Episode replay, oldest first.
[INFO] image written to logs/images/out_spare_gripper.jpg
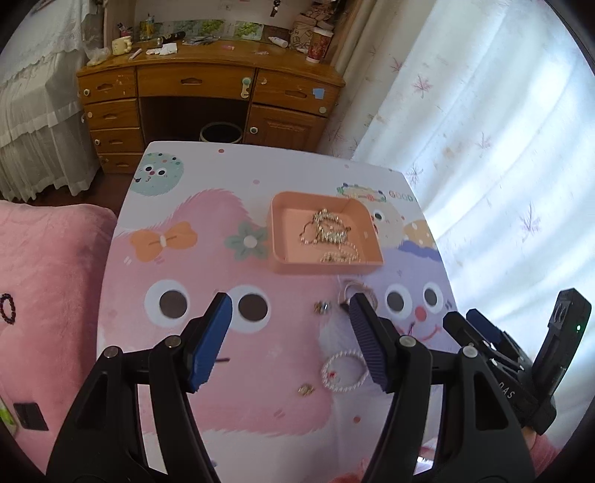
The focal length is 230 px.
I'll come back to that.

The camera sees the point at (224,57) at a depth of 696 mm.
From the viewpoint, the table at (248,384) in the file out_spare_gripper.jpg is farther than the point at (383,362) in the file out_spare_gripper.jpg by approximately 200 mm.
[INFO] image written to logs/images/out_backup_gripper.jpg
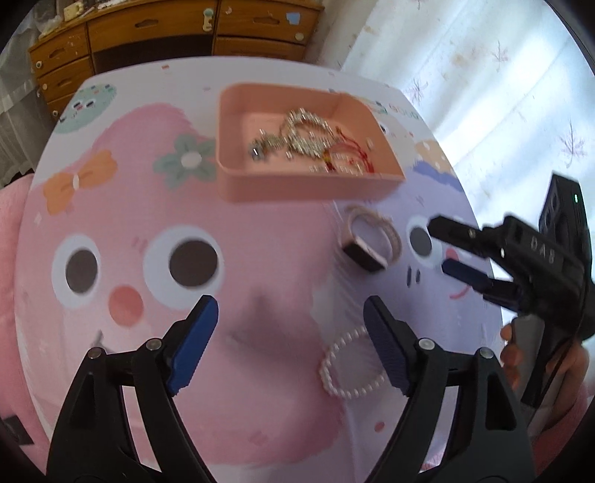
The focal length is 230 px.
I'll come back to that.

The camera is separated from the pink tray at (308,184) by 211 mm.
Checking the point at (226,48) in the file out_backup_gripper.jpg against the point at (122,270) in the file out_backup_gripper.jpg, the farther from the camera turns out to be the point at (226,48) in the file out_backup_gripper.jpg.
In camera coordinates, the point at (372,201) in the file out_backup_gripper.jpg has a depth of 268 mm.
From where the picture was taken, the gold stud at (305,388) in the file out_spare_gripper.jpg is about 287 mm away.
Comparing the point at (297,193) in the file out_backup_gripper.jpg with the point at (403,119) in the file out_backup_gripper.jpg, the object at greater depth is the point at (403,119) in the file out_backup_gripper.jpg.
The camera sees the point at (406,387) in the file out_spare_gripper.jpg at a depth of 54 mm.
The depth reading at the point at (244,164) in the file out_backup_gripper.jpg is 241 mm.
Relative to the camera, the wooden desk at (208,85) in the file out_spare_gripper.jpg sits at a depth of 783 mm.
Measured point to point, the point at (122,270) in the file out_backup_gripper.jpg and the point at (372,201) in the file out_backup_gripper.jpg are 284 mm apart.
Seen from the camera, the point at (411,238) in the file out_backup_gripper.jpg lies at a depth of 271 mm.
